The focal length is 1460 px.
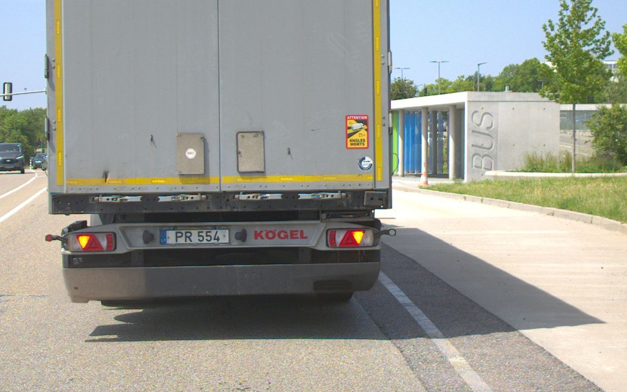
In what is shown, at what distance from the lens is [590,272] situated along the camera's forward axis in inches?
668

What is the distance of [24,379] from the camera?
30.8 ft

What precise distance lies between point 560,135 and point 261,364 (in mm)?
41069

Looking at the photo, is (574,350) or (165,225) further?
(165,225)

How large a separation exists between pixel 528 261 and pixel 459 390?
30.9 feet

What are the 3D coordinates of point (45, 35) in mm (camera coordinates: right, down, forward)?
(-1893, -1125, 10278)

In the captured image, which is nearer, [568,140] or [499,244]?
[499,244]

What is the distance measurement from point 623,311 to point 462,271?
4025mm

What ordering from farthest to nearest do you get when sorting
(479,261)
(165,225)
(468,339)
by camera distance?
(479,261), (165,225), (468,339)

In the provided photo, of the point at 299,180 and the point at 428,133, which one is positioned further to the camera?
the point at 428,133

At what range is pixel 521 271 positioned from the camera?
1693 centimetres

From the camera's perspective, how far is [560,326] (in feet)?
39.6

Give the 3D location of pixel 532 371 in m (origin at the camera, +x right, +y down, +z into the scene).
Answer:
(1.46, 1.17, 9.77)

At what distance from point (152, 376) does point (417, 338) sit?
2.51m

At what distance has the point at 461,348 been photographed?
10750mm

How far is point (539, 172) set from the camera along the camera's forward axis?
43.2 metres

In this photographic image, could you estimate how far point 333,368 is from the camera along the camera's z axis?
9.87m

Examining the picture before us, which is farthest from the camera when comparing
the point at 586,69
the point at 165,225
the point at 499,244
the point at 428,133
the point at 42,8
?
the point at 428,133

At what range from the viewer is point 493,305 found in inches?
535

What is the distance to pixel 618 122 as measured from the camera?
55.9 meters

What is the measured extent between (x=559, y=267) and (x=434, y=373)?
807 centimetres

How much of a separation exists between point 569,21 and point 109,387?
117 feet

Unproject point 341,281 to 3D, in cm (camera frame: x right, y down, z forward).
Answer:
(20, 62, 1067)
